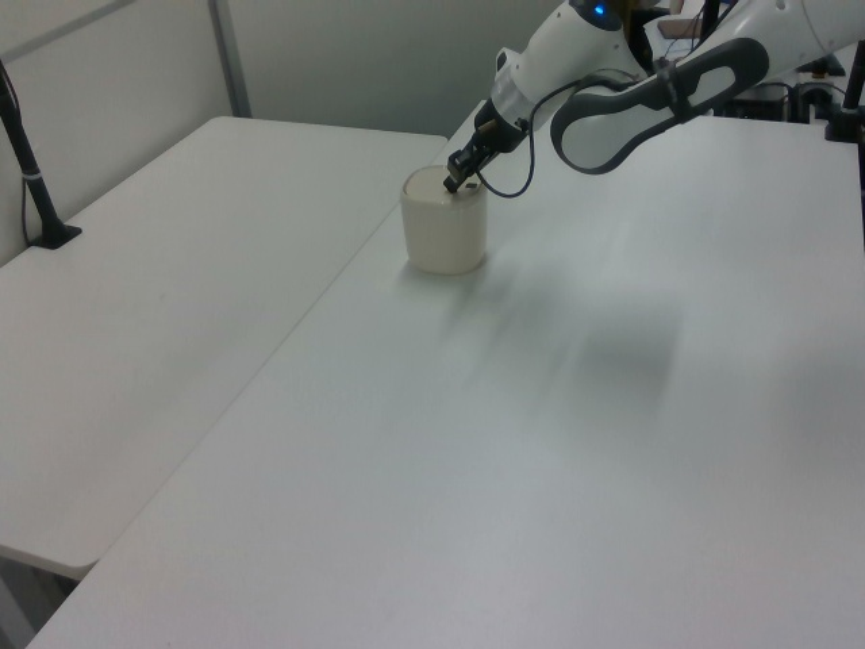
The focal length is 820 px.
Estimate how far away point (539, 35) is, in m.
1.030
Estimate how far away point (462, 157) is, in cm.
116.4
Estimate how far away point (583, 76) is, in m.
1.042
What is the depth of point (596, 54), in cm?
101.2
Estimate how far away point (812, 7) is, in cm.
86.4
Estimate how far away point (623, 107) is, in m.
0.953
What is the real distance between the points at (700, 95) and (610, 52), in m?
0.147
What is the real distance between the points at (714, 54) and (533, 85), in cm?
24.2
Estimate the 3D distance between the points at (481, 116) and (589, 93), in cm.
19.2
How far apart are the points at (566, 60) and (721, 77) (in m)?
0.196
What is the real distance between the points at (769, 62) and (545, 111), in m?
0.289
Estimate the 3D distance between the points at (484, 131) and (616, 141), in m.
0.227
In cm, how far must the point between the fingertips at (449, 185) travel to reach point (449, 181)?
2.2
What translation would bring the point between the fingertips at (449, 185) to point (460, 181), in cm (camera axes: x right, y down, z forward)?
1.6, -0.2, -2.6
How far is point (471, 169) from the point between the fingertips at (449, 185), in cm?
6.9
